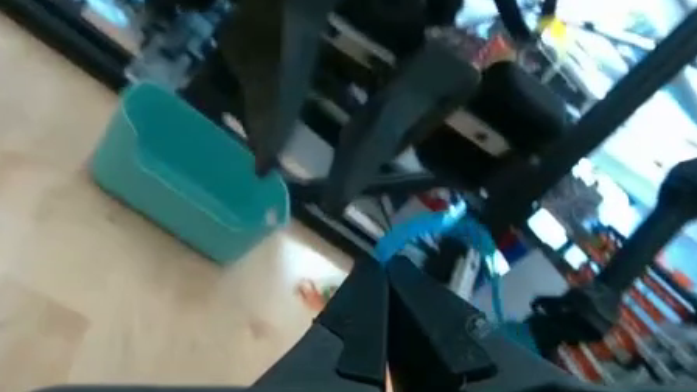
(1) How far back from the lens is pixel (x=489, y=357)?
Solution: 0.064 m
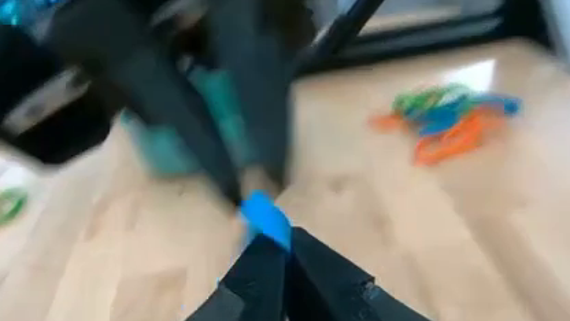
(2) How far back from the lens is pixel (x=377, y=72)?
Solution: 0.522 m
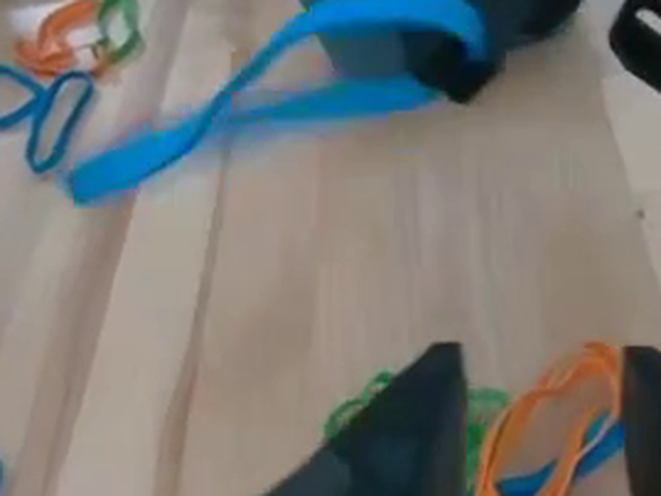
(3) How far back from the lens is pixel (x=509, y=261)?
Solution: 0.322 m
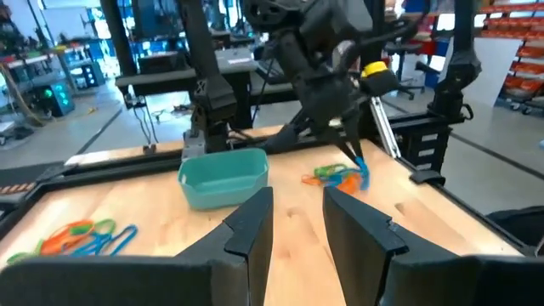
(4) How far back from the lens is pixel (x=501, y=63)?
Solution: 2.989 m
